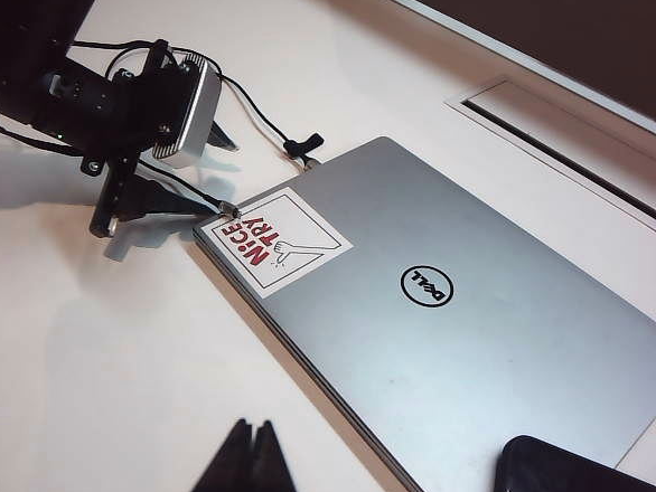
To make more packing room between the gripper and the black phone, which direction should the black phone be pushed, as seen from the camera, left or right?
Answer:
right
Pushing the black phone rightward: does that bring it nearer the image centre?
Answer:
no
